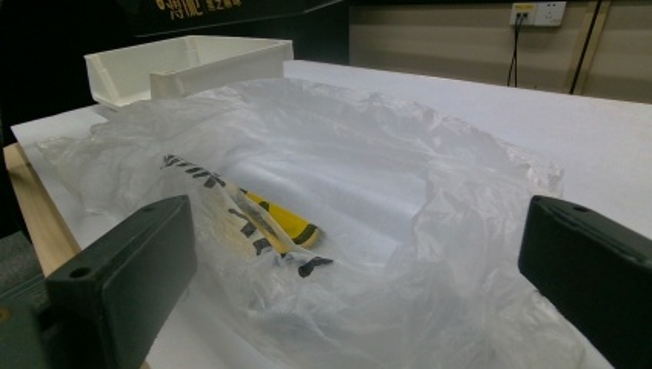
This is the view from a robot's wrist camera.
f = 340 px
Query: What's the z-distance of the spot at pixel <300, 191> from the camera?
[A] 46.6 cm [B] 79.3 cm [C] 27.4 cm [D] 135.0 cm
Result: C
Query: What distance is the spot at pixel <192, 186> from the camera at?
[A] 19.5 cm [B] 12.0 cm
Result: A
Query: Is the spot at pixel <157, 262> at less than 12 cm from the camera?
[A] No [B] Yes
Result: B
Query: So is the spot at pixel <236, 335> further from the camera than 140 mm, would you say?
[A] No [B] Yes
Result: B
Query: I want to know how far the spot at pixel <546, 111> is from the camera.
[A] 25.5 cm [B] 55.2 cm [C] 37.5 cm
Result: C
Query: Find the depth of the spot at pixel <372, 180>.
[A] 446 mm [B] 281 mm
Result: B
